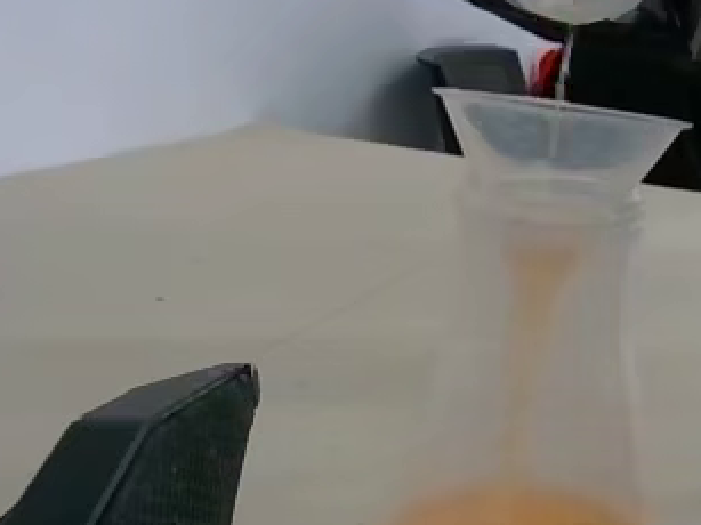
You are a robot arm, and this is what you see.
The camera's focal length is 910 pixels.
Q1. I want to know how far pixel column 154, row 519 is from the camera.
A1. I'd say 2.9 inches.

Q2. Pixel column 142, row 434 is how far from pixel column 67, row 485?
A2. Around 0.3 inches.

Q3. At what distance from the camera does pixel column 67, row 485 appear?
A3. The camera is 2.8 inches from pixel column 67, row 485.

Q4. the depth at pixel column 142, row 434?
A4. The camera is 3.0 inches from pixel column 142, row 434.

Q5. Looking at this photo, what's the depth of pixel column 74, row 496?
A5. 2.7 inches or so.

